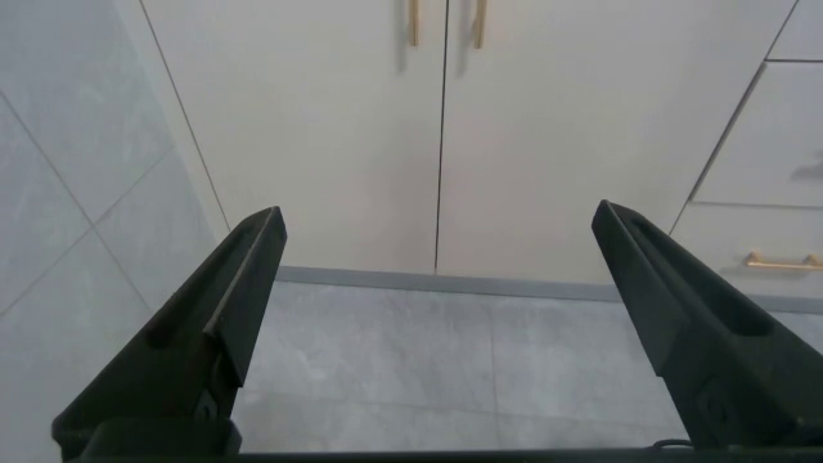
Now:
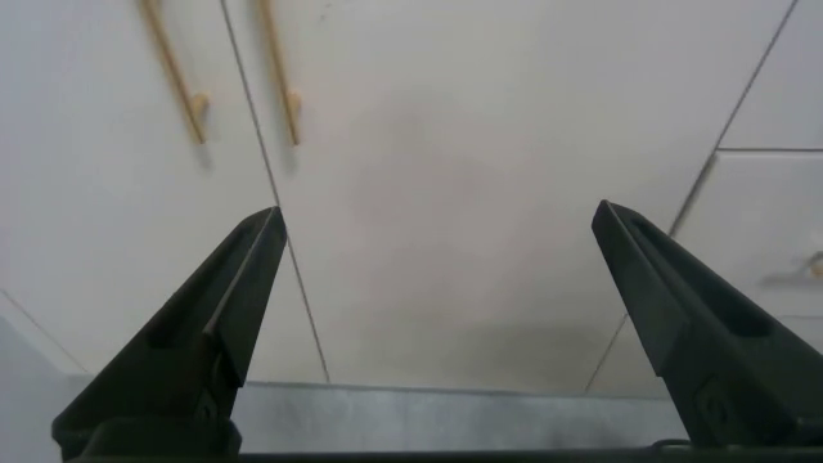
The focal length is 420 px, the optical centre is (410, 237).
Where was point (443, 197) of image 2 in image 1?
[568, 98]
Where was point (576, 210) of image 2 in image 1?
[660, 110]
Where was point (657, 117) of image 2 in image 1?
[725, 38]
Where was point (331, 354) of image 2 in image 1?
[444, 244]
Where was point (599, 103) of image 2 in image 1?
[688, 27]
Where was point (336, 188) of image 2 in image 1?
[494, 90]
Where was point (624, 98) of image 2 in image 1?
[705, 23]
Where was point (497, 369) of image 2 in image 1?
[574, 260]
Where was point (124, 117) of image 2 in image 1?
[363, 32]
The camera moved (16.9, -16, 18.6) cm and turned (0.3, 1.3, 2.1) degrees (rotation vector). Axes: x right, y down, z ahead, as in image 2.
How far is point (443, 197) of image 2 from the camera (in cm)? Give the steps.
Match in image 1: (568, 98)
Lens distortion: small
Corrected for the turn = (568, 98) rotated by (-0.3, -1.3, -2.1) degrees = (552, 96)
Disparity in x = 552 - 443 = 109 px
Pixels from centre = 552 - 410 = 142 px
Depth = (focal length · move right - pixels from centre · move ahead) / disparity = (420 · 16.9 - 142 · 18.6) / 109 = (7098 - 2641.2) / 109 = 4456.8 / 109 = 40.9 cm
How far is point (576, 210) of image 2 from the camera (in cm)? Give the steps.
Match in image 1: (660, 110)
Lens distortion: small
Corrected for the turn = (660, 110) rotated by (-0.3, -1.3, -2.1) degrees = (642, 105)
Disparity in y = 105 - 210 = -105 px
Pixels from centre = 105 - 237 = -132 px
Depth = (focal length · move down - pixels from centre · move ahead) / disparity = (420 · (-16) - (-132) · 18.6) / (-105) = (-6720 - (-2455.2)) / (-105) = -4264.8 / (-105) = 40.6 cm
